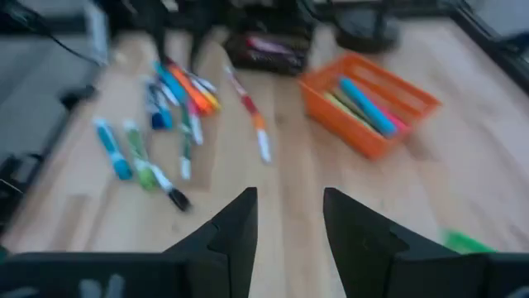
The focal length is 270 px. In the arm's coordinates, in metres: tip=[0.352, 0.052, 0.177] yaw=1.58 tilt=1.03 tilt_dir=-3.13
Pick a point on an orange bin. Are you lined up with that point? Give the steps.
Orange bin: pixel (408, 103)
Spot straight below the gripper: (278, 292)
Error right in the image ≈ 0.185 m
Error up in the image ≈ 0.226 m
Image right, in the arm's axes = (cos(yaw), sin(yaw)) = (cos(1.58), sin(1.58)) = (-0.009, 1.000)
Image up, in the arm's axes = (-sin(yaw), cos(yaw)) = (-1.000, -0.009)
Move = error right × image right + error up × image up = 0.185 × (-0.009, 1.000) + 0.226 × (-1.000, -0.009) = (-0.228, 0.183) m
New position = tip + move = (0.352, 0.052) + (-0.228, 0.183) = (0.124, 0.235) m
Distance to move = √((-0.228)² + 0.183²) = 0.292 m
Lined up (within 0.02 m)? 0.292 ≥ 0.02, so no
